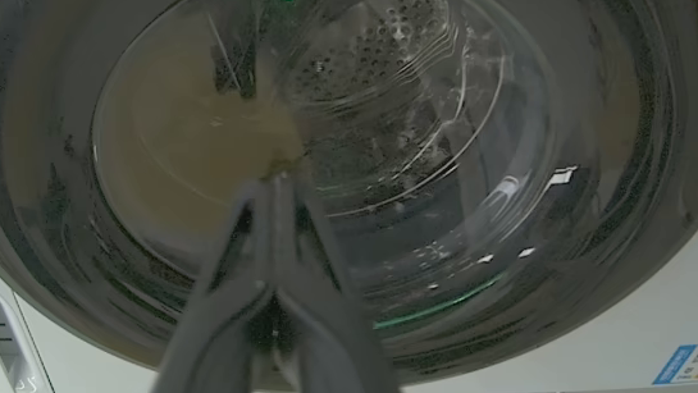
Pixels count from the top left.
the spot at pixel (69, 182) depth (from camera) (meters) = 0.386
foreground pick, the spot at pixel (427, 330) vs the spot at pixel (658, 76) = spot at pixel (658, 76)
the spot at pixel (427, 330) to the spot at pixel (625, 181) dist (meters) = 0.196
camera proximity the spot at pixel (40, 81) vs the spot at pixel (625, 181) = spot at pixel (40, 81)
